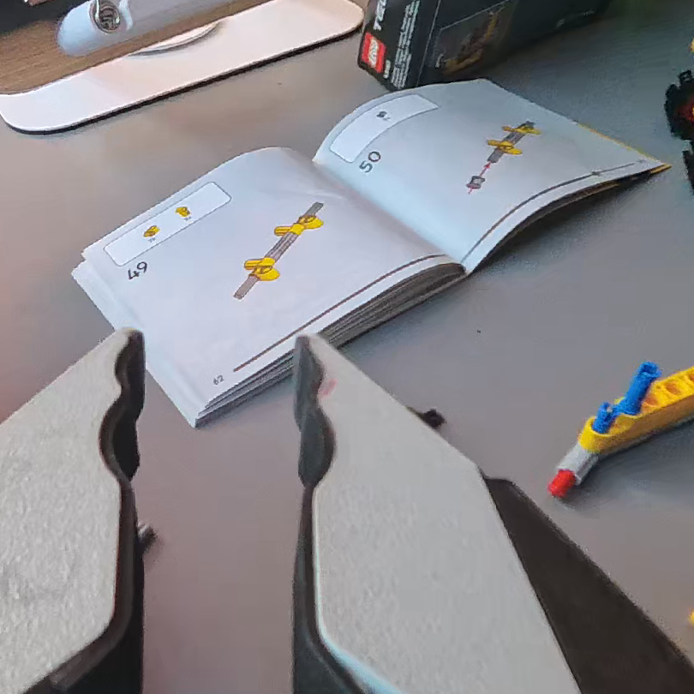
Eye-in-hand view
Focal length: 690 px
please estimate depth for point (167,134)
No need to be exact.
14 inches
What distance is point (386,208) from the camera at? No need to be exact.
12 inches
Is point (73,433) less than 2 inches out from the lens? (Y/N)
N
